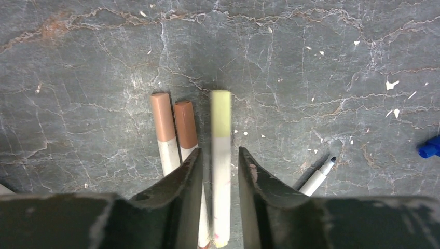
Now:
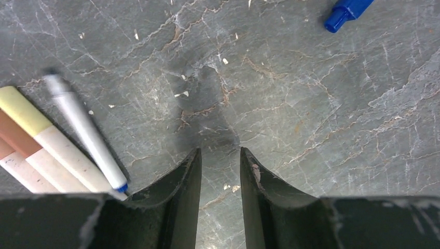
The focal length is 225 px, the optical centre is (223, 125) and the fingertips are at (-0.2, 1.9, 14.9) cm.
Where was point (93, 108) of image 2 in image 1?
[249, 131]
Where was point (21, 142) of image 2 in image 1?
[189, 136]
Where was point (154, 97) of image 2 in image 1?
[294, 144]
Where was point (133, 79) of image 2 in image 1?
[290, 125]
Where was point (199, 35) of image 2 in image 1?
[348, 119]
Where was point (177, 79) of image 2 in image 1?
[317, 139]
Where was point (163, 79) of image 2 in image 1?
[308, 135]
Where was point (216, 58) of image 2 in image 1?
[348, 138]
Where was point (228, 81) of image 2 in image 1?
[344, 155]
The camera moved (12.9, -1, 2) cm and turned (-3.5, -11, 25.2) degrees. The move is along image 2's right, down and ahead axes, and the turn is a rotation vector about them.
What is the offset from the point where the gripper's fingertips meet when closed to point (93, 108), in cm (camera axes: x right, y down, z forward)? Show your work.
Match in image 1: (249, 131)
Lens distortion: small
Corrected for the turn = (249, 131) rotated by (3.5, 11, -25.2) degrees = (290, 96)
Shift in x = 290 − 93 = 197 px
Pixels from centre = 290 − 223 = 67 px
Depth = (focal length × move right − pixels from centre × move ahead) ÷ shift = (225 × 12.9 − 67 × 2) ÷ 197 = (2902.5 − 134) ÷ 197 = 2768.5 ÷ 197 = 14.1 cm
Right of the camera = (x − centre x) × depth ÷ focal length = (93 − 223) × 14.1 ÷ 225 = -8.1 cm
Down from the camera = (y − centre y) × depth ÷ focal length = (108 − 125) × 14.1 ÷ 225 = -1.1 cm
From the fingertips = (right, down, depth) − fingertips = (-8.1, -1.1, 14.1) − (-0.2, 1.9, 14.9) = (-7.9, -3.0, -0.8) cm
Between the fingers? no
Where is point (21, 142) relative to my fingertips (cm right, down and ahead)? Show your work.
Match in image 1: (189, 136)
Lens distortion: small
Corrected for the turn = (189, 136) rotated by (3.5, 11, -25.2) degrees = (236, 127)
Shift in x = 236 − 21 = 215 px
Pixels from centre = 236 − 223 = 13 px
Depth = (focal length × move right − pixels from centre × move ahead) ÷ shift = (225 × 12.9 − 13 × 2) ÷ 215 = (2902.5 − 26) ÷ 215 = 2876.5 ÷ 215 = 13.4 cm
Right of the camera ≈ -12.2 cm
Down from the camera ≈ 1.1 cm
From the fingertips = (right, down, depth) − fingertips = (-12.2, 1.1, 13.4) − (-0.2, 1.9, 14.9) = (-12.0, -0.8, -1.5) cm
Between the fingers? no
